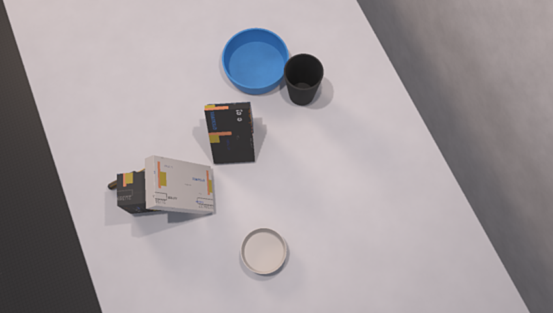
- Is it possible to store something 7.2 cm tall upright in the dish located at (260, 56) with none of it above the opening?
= nope
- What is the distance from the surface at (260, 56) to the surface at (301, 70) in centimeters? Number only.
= 11.0
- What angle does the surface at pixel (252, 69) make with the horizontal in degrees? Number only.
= 0
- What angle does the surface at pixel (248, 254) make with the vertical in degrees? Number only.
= 89
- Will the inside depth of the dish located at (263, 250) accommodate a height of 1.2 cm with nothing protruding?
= yep
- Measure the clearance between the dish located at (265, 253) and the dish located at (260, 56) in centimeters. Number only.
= 26.8
